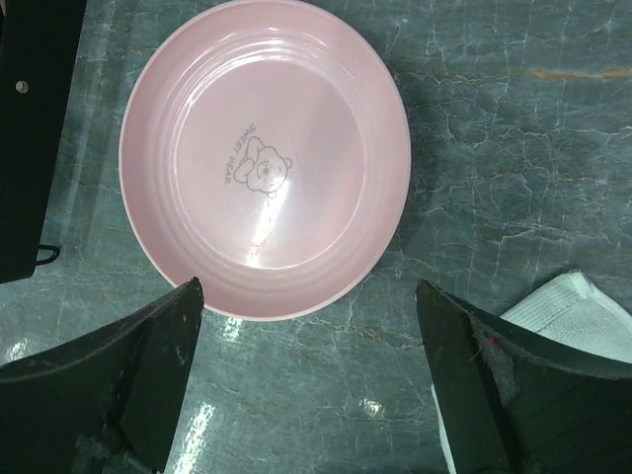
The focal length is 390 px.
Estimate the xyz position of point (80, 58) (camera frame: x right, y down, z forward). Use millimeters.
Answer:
(-186, -142, 304)

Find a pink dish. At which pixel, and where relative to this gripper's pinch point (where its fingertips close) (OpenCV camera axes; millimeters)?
(266,159), offset (-31, -74, 113)

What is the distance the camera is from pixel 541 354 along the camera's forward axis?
0.256ft

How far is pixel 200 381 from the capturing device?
0.998ft

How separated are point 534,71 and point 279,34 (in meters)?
0.152

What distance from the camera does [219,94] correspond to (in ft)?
0.868

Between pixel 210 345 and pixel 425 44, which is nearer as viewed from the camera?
pixel 425 44

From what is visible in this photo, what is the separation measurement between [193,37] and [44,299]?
0.266 metres

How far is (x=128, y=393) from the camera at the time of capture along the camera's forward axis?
0.089 metres

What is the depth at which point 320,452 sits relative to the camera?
28.0 cm

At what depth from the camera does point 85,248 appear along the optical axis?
32.4 centimetres

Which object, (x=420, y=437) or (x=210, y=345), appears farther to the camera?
(x=210, y=345)

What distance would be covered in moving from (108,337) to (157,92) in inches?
8.66

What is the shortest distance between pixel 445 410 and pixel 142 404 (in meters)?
0.087

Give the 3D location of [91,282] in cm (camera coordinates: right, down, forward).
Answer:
(-18.9, 3.8, 32.5)

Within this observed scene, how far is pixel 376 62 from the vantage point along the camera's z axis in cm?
21.3

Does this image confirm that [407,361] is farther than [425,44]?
Yes

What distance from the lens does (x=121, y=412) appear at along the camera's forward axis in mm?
86
